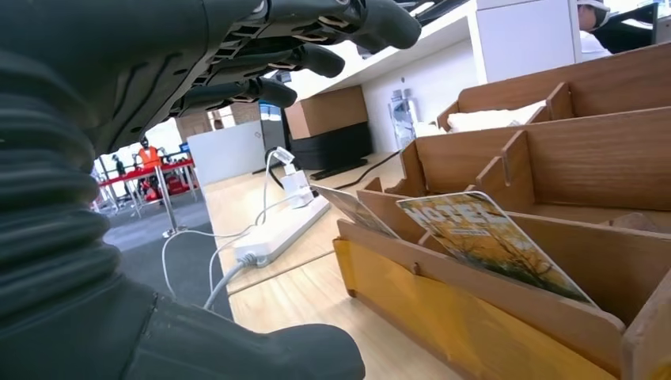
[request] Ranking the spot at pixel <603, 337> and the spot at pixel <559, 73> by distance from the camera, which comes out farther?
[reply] The spot at pixel <559, 73>
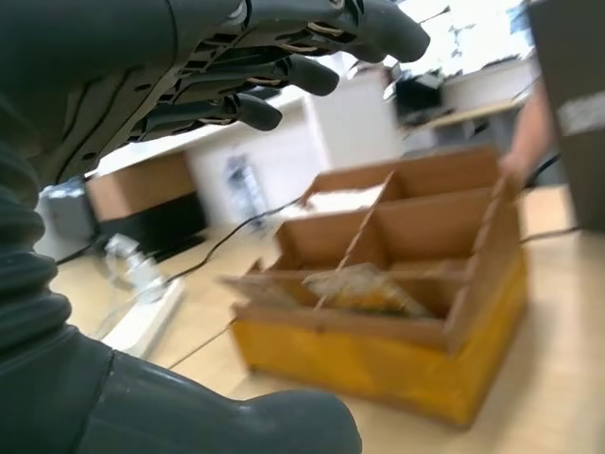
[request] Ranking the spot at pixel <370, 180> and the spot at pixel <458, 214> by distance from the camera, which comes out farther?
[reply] The spot at pixel <370, 180>
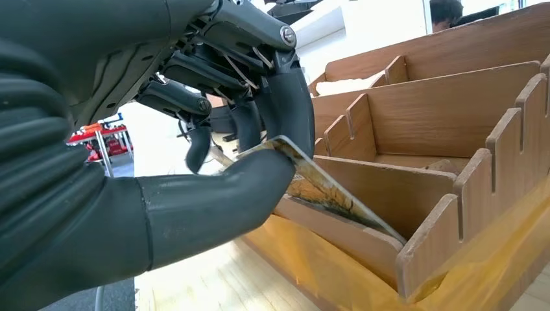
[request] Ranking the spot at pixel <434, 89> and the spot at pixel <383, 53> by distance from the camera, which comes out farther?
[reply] The spot at pixel <383, 53>
